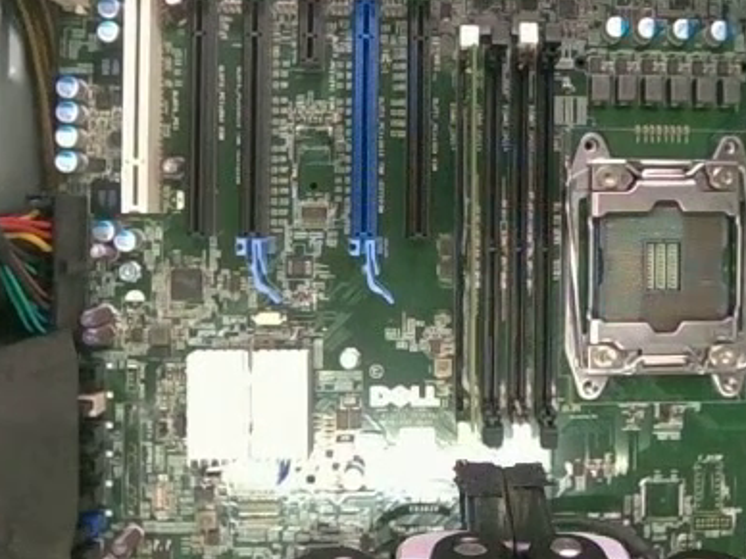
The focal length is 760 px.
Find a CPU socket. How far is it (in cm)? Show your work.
Position in the image: (662, 273)
Opposite edges: (664, 161), (667, 376)
Span in pixels = √((667 - 664)² + (376 - 161)²) = 215 px
Actual span ≈ 8.4 cm
Depth = focal length · actual span / span in pixels = 760 · 8.4 / 215 = 29.7 cm
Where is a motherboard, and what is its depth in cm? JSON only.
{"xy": [495, 173], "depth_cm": 29.6}
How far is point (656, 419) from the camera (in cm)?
30.0
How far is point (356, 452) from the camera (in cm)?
29.2
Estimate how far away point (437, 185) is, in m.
0.30
